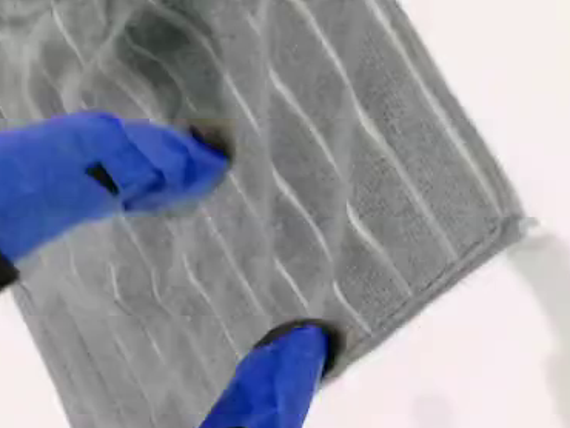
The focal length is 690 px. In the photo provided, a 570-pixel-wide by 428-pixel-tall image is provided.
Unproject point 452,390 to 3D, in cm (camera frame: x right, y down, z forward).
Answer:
(6.3, 6.7, 25.6)

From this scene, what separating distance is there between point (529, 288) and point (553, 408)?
0.043 meters

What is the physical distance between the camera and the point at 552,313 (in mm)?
228

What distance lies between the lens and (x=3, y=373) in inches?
19.45

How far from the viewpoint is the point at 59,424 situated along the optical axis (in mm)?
450

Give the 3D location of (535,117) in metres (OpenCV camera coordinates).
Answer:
(0.083, -0.032, 0.228)

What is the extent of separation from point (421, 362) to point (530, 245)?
6.6cm

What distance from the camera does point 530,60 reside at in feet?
0.750

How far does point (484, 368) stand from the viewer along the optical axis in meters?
0.247

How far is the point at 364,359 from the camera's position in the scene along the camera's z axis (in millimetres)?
283

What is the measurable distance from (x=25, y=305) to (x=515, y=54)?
355mm

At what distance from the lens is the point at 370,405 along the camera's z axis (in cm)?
28.3

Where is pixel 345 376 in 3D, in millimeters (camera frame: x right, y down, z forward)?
(26, 69, 291)

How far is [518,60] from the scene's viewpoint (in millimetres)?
231

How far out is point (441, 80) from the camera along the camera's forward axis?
0.239 m
